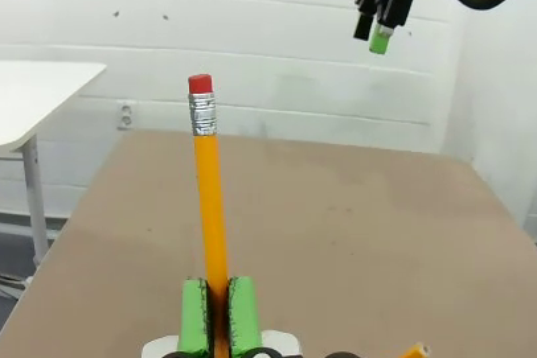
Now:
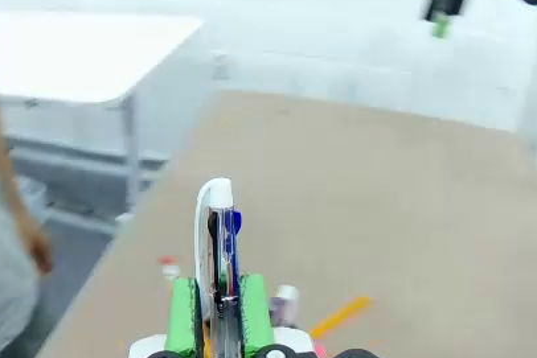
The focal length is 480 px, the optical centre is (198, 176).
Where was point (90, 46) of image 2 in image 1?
out of view
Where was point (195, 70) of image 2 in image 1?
[98, 122]
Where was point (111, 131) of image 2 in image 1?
[11, 188]
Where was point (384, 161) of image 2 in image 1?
[323, 196]
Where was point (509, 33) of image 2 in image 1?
[425, 66]
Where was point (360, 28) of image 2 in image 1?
[271, 70]
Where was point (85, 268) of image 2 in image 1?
out of view
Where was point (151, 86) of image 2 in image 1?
[53, 140]
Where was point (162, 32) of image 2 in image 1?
[63, 75]
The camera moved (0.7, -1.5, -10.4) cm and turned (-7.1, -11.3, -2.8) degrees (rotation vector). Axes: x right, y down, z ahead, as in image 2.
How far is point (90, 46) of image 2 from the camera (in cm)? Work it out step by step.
Same point in image 1: out of view, so can't triangulate
Estimated depth ~ 112.9 cm
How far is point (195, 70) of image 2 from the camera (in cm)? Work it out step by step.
Same point in image 1: (98, 122)
Lens distortion: small
With the camera's turn undone = (98, 122) rotated by (7.1, 11.3, 2.8) degrees = (197, 60)
Shift in y = 60 - 70 = -10 px
Pixels from centre = 60 - 176 = -116 px
Depth = (focal length * move down - pixels from centre * move ahead) / shift = (480 * (-1.5) - (-116) * (-10.4)) / (-10) = (-720 - 1206.4) / (-10) = -1926.4 / (-10) = 192.6 cm
